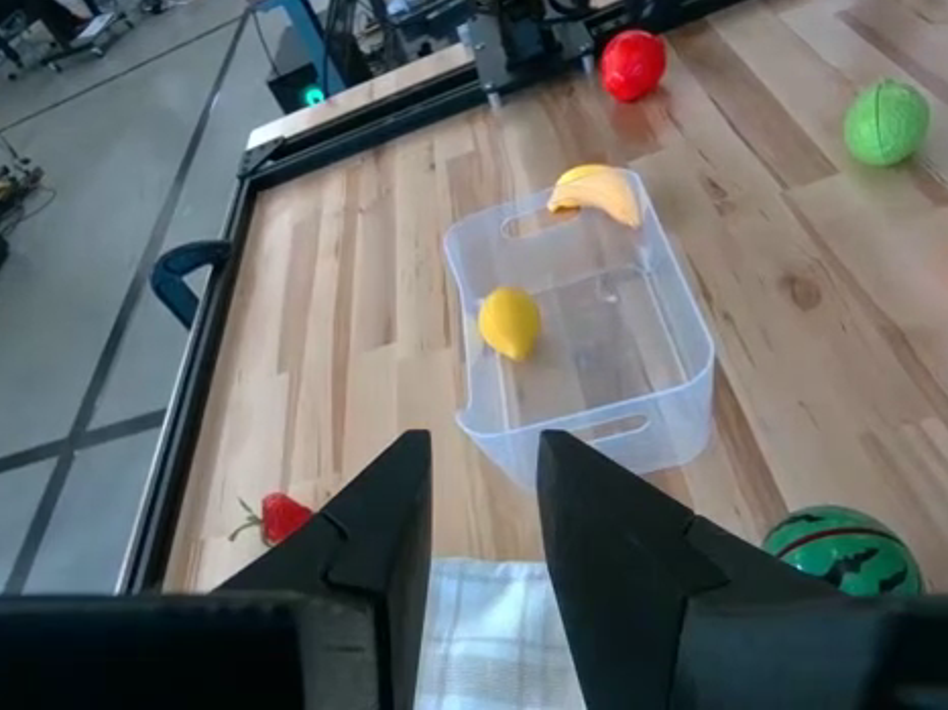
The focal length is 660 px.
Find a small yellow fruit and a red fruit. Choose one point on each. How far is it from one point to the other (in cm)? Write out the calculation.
Small yellow fruit: pixel (509, 312), depth ≈ 47.3 cm
Red fruit: pixel (631, 66), depth ≈ 62.0 cm
Difference in the image plane ≈ 27.6 cm
Depth difference = 62.0 - 47.3 = 14.7 cm
Straight-line distance = sqrt(difference in the image plane^2 + depth difference^2) = sqrt(27.6^2 + 14.7^2) = 31.3 cm
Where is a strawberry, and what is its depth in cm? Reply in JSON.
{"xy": [275, 507], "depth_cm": 46.0}
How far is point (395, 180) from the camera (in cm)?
73.0
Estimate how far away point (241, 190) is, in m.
0.83
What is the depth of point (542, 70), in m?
0.72
